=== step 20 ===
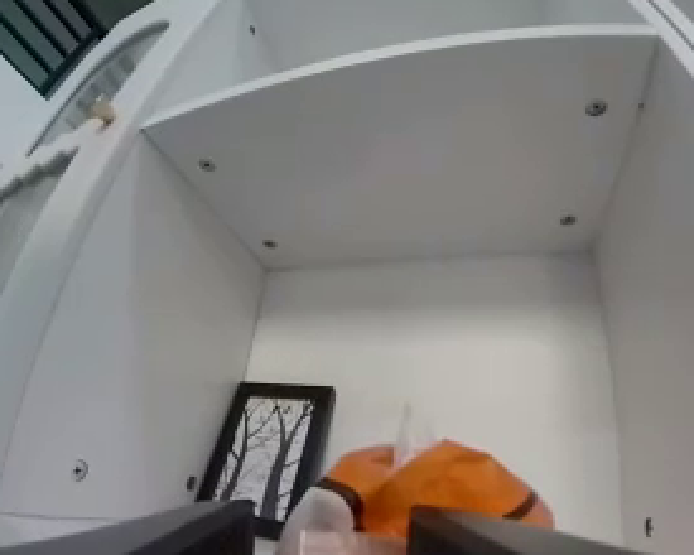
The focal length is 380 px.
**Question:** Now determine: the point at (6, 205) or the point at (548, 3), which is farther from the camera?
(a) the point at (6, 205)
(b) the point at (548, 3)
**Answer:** (b)

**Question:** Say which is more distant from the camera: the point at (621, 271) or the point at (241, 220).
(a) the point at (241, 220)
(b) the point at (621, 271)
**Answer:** (a)

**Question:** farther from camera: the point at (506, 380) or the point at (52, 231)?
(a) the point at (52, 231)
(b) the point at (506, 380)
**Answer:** (b)

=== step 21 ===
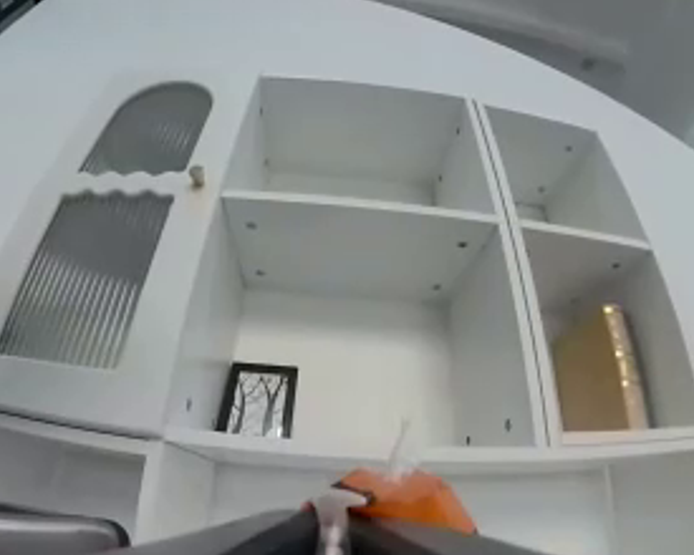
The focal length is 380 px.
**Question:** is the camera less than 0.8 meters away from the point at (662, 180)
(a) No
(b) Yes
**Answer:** (a)

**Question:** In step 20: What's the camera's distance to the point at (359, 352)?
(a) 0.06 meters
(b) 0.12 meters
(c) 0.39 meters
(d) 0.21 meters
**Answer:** (c)

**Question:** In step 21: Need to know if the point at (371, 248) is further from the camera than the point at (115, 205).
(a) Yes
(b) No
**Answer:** (a)

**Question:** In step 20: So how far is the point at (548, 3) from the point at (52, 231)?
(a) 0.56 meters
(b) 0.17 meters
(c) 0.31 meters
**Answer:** (a)

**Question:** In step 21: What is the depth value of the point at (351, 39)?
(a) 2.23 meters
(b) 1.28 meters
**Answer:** (b)

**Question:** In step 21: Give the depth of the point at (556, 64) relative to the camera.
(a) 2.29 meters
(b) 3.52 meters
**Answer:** (b)

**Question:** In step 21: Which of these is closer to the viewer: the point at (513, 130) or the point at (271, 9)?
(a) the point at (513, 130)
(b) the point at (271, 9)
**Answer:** (a)

